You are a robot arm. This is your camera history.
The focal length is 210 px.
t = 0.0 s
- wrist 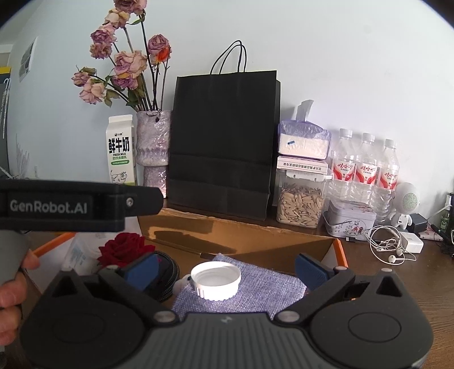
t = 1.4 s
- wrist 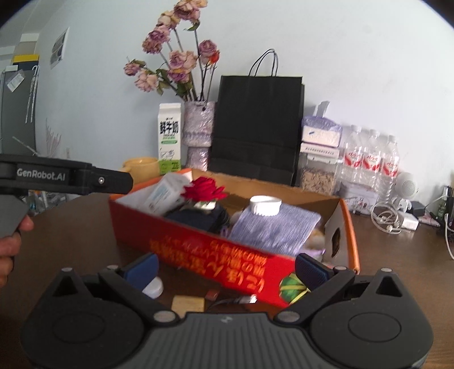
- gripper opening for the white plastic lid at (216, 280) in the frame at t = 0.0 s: 1.6in.
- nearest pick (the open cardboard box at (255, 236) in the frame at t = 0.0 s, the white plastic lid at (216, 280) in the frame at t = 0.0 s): The white plastic lid.
